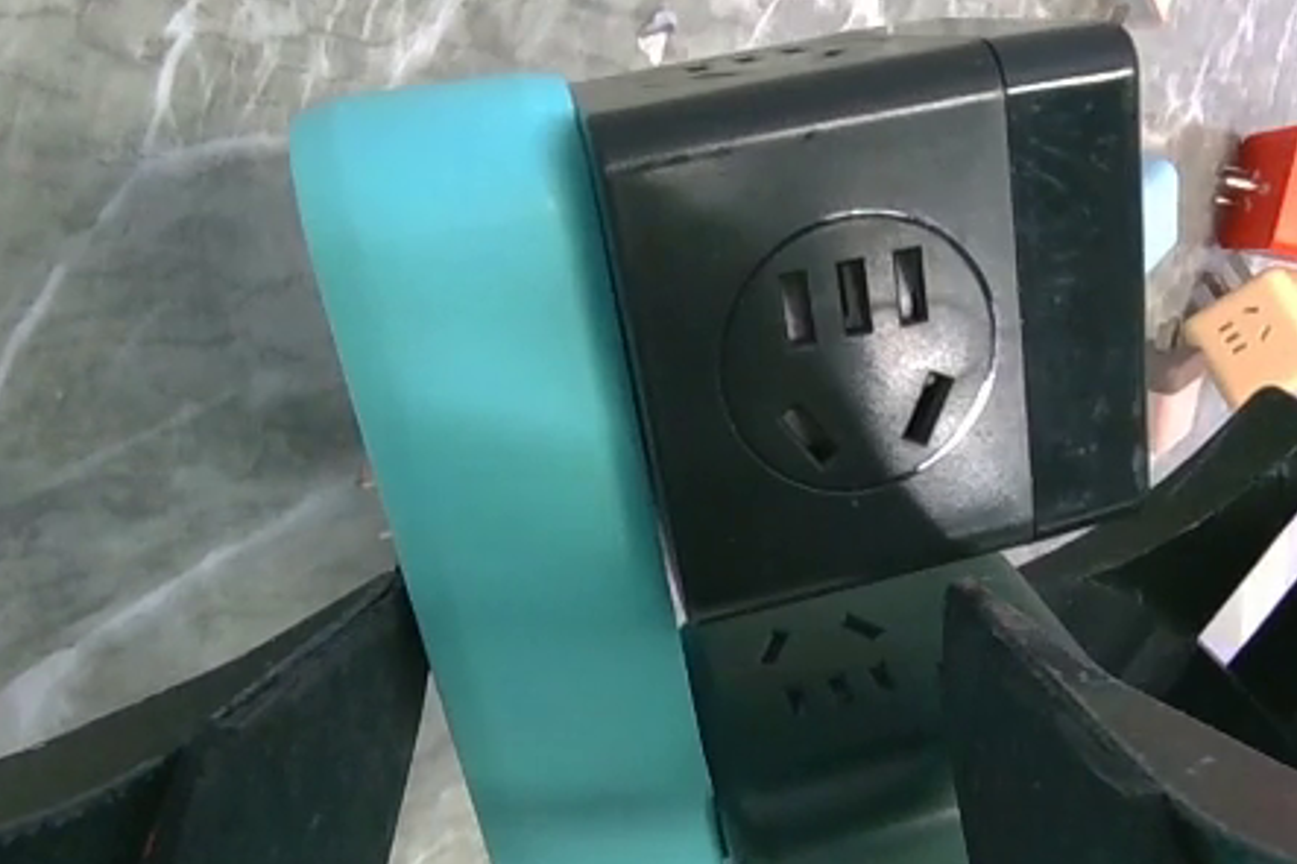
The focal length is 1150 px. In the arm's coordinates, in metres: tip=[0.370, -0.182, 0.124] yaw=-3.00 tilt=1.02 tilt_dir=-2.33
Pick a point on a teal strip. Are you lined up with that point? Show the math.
Teal strip: at (502, 637)
Where the gripper would land if lowered vertically: (242, 440)
Error right in the image ≈ -0.026 m, ignoring height (the point only appears right of the landing spot because of the viewpoint)
Error up in the image ≈ 0.003 m
Image right, in the arm's axes = (cos(yaw), sin(yaw)) = (cos(-3.00), sin(-3.00)) = (-0.990, -0.141)
Image up, in the arm's axes = (-sin(yaw), cos(yaw)) = (0.141, -0.990)
Move = error right × image right + error up × image up = -0.026 × (-0.990, -0.141) + 0.003 × (0.141, -0.990) = (0.026, 0.001) m
Target = tip + move = (0.370, -0.182) + (0.026, 0.001) = (0.396, -0.181) m
Length of the move = √(0.026² + 0.001²) = 0.026 m
Lined up (within 0.02 m)? 0.026 ≥ 0.02, so no
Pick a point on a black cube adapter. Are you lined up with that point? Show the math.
Black cube adapter: at (853, 314)
Where the gripper would land if lowered vertically: (242, 440)
Error right in the image ≈ 0.002 m
Error up in the image ≈ 0.040 m
Image right, in the arm's axes = (cos(yaw), sin(yaw)) = (cos(-3.00), sin(-3.00)) = (-0.990, -0.141)
Image up, in the arm's axes = (-sin(yaw), cos(yaw)) = (0.141, -0.990)
Move = error right × image right + error up × image up = 0.002 × (-0.990, -0.141) + 0.040 × (0.141, -0.990) = (0.004, -0.040) m
Target = tip + move = (0.370, -0.182) + (0.004, -0.040) = (0.374, -0.222) m
Length of the move = √(0.004² + (-0.040)²) = 0.040 m
Lined up (within 0.02 m)? 0.040 ≥ 0.02, so no
